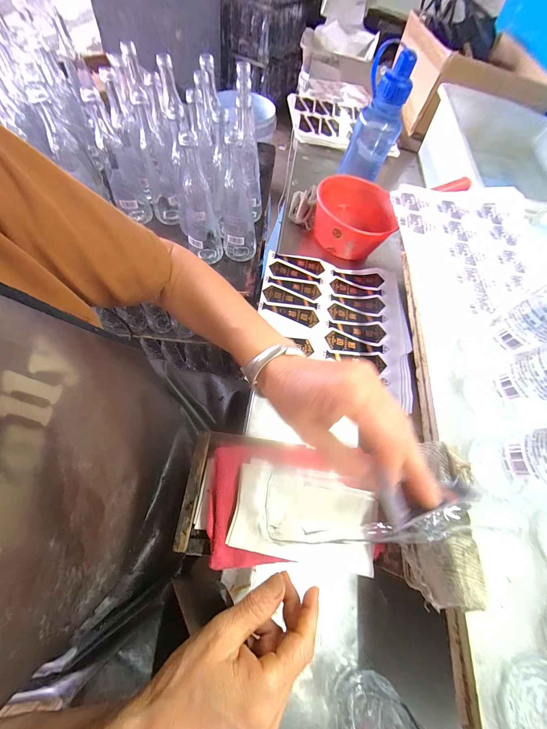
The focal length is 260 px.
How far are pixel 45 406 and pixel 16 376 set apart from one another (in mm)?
26

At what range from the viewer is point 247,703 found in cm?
16.4

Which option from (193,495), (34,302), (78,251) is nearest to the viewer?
(34,302)

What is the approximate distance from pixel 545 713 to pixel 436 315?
37.1 centimetres

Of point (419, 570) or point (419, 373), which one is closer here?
point (419, 570)

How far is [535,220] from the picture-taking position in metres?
0.516

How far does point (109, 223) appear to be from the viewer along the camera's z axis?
21.7 centimetres

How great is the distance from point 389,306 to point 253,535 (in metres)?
0.433

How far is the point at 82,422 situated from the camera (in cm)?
20.0

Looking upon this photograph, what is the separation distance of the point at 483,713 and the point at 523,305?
348 mm

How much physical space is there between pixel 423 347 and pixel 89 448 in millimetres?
379

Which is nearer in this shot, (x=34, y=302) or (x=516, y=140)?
(x=34, y=302)

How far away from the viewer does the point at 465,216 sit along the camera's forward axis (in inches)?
19.75

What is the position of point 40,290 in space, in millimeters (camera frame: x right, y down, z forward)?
(-161, -51, 181)

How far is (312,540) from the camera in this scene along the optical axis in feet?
0.879

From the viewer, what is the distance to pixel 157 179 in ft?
1.844

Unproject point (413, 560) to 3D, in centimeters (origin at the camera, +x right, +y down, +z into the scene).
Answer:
(12.7, 17.8, 23.8)

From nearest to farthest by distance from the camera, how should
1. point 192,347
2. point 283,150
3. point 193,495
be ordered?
point 193,495, point 192,347, point 283,150

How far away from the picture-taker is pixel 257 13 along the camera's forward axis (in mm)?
1549

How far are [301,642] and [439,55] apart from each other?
1476 millimetres

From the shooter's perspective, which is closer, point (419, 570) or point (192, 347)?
point (419, 570)

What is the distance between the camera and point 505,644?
21.3 centimetres

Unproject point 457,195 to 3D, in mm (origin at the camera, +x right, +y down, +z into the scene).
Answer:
(366, -337, 521)
